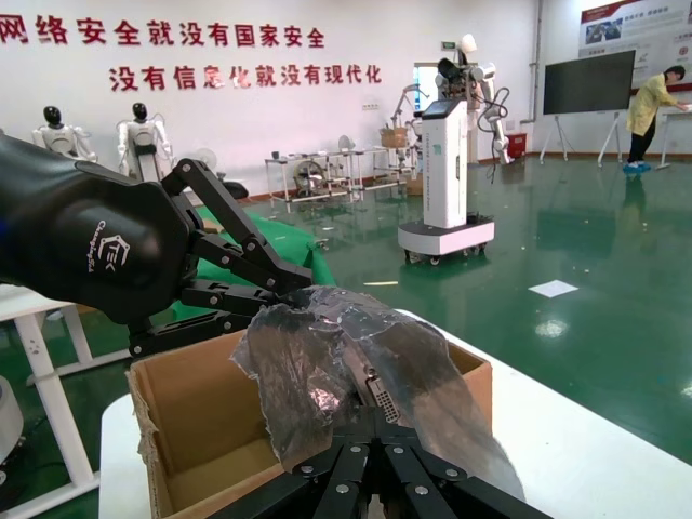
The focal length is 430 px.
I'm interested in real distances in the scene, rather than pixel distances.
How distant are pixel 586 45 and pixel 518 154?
1756mm

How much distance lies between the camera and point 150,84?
15.456 feet

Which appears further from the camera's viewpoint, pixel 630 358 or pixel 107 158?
pixel 107 158

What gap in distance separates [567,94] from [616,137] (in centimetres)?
100.1

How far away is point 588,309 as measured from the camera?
7.673ft

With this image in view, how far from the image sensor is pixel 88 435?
1742mm

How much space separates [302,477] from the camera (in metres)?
0.10

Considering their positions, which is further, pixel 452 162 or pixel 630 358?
pixel 452 162

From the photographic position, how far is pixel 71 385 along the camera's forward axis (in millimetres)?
2088

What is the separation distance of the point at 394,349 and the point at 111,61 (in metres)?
5.47

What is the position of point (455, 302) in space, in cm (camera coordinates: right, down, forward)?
(65.9, 24.5, 260.2)

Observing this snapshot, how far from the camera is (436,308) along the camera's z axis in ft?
8.34

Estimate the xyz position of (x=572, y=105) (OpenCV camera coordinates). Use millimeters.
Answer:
(3403, -2381, 6372)

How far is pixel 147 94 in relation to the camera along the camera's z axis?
15.489 ft

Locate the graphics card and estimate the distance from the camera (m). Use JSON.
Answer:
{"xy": [381, 399], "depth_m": 0.153}

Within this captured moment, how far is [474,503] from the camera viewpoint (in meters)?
0.09

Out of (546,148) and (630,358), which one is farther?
(546,148)

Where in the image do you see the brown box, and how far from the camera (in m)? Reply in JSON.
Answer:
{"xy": [207, 434], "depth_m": 0.543}

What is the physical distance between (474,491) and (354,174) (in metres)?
5.86

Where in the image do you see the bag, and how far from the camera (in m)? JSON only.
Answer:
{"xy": [315, 358], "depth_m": 0.171}
